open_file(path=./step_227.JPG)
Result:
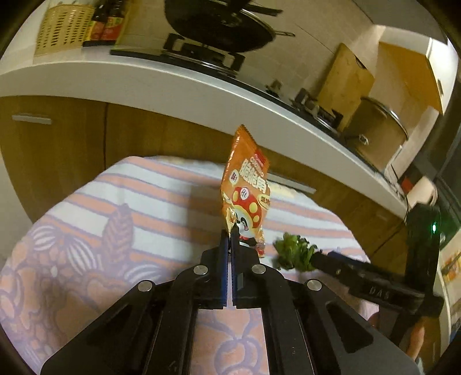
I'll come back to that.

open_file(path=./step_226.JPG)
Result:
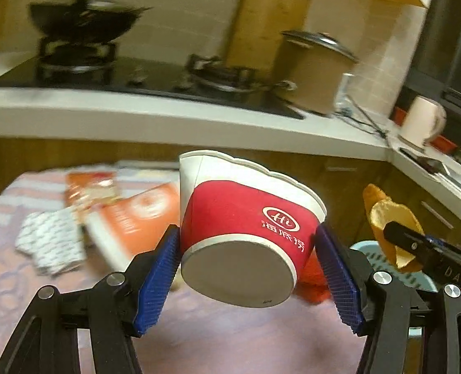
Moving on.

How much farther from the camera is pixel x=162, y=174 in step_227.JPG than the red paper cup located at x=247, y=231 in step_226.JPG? 9.0 cm
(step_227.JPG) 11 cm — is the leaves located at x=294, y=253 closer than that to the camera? no
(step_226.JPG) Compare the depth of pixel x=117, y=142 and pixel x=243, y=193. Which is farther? pixel x=117, y=142
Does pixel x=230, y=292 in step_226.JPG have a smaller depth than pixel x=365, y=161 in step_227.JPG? yes
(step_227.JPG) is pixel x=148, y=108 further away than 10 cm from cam yes
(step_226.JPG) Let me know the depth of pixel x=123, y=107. ~35.6 cm
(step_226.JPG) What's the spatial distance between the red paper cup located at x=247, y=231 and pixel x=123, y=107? ~34.1 cm
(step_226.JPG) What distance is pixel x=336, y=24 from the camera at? ~99.3 cm
